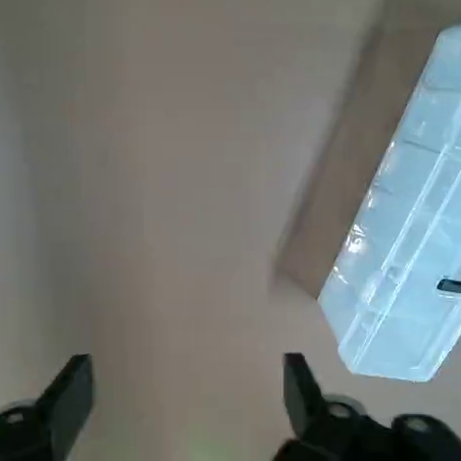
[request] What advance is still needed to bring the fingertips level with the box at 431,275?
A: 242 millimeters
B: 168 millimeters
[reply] A
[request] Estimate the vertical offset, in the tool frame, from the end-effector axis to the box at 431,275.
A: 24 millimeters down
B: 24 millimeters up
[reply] A
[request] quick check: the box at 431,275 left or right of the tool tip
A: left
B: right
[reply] B
